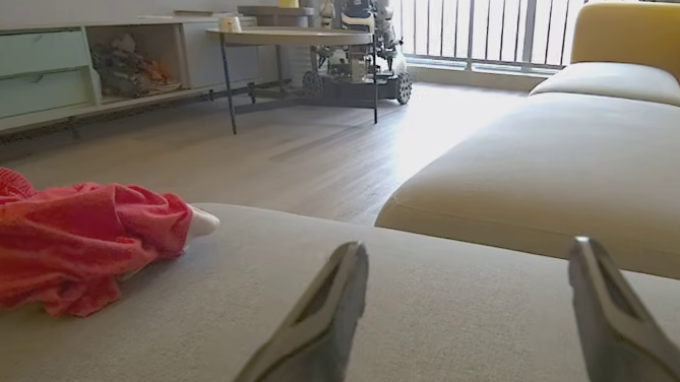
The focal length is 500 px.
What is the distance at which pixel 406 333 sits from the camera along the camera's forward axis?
0.368 m

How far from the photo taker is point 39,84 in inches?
88.82

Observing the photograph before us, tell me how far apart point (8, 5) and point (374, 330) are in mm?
2658

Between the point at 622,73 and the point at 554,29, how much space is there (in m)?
1.940

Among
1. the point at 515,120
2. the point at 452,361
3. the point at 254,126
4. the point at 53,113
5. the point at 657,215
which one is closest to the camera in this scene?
the point at 452,361

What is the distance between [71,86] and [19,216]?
7.136 ft

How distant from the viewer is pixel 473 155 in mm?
907

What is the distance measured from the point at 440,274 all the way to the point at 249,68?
9.638 feet

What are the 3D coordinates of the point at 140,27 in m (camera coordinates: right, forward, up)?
(-0.971, 2.833, 0.815)

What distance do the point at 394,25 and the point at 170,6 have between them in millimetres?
1348

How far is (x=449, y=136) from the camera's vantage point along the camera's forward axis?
249.1 centimetres

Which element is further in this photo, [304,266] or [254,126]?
[254,126]

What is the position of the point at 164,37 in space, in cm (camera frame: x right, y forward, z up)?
(-84.8, 278.7, 76.3)

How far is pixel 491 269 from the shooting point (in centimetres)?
45.9

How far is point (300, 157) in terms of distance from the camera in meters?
2.209

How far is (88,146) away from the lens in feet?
8.079

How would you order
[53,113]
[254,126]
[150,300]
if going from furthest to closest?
1. [254,126]
2. [53,113]
3. [150,300]

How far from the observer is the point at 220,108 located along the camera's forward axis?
321.5 centimetres

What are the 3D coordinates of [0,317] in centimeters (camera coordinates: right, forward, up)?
(-26.4, 45.7, -10.1)

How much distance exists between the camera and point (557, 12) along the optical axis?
367.4cm

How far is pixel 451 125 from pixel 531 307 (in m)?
2.462

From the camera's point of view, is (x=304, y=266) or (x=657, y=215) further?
(x=657, y=215)

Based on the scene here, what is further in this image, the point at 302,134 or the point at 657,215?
the point at 302,134
